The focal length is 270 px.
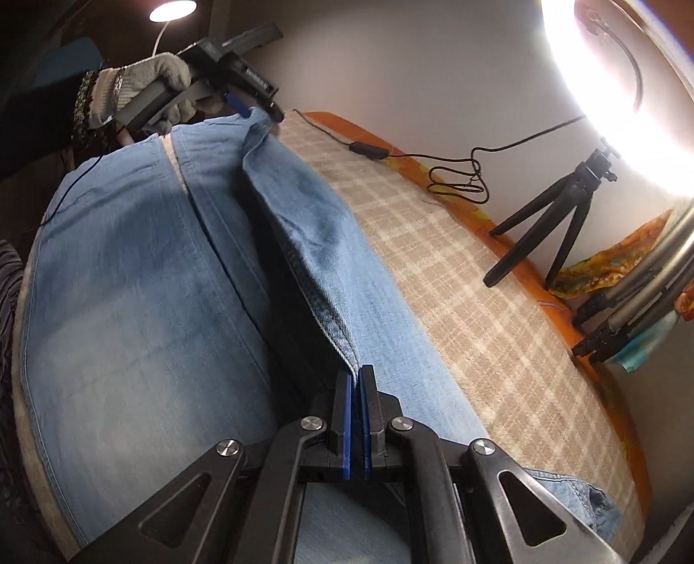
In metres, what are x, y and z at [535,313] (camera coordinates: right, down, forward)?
(0.219, 0.017, 0.260)

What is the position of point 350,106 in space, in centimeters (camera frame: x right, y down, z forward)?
(0.2, -39.9, 45.4)

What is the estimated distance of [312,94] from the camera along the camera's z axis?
1.717ft

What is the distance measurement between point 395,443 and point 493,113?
0.393 metres

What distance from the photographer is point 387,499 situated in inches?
5.18

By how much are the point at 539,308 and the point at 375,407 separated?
0.288 metres

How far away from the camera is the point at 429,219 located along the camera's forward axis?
29.7cm

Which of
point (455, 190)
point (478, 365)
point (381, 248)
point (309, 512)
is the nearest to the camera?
point (309, 512)

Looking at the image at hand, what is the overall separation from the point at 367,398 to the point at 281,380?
0.087 meters

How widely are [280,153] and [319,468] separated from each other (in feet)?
0.897

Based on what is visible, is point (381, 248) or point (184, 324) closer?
point (184, 324)

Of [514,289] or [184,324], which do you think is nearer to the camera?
[184,324]

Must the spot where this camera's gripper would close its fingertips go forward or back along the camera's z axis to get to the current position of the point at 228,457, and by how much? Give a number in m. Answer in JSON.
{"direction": "back", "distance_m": 0.069}

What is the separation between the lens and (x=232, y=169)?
0.279 m

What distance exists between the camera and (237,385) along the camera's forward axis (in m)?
0.153

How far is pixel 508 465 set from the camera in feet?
0.176

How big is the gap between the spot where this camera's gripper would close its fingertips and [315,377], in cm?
4.5

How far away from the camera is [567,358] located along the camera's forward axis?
237 millimetres

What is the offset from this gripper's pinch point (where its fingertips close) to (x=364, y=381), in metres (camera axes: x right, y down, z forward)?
(0.005, -0.004, -0.025)

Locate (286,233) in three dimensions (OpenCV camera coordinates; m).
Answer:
(-0.043, -0.044, 0.174)

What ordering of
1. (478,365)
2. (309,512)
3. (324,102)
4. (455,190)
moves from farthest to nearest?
(324,102) > (455,190) > (478,365) > (309,512)

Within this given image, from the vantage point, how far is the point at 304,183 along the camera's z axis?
222mm

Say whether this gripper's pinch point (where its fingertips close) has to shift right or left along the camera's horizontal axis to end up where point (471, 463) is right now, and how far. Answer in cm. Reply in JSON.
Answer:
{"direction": "right", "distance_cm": 3.3}

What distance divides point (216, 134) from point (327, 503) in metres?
0.485

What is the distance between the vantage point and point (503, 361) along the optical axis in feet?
0.692

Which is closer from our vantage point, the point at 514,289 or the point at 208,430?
the point at 208,430

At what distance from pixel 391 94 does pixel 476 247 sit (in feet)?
1.024
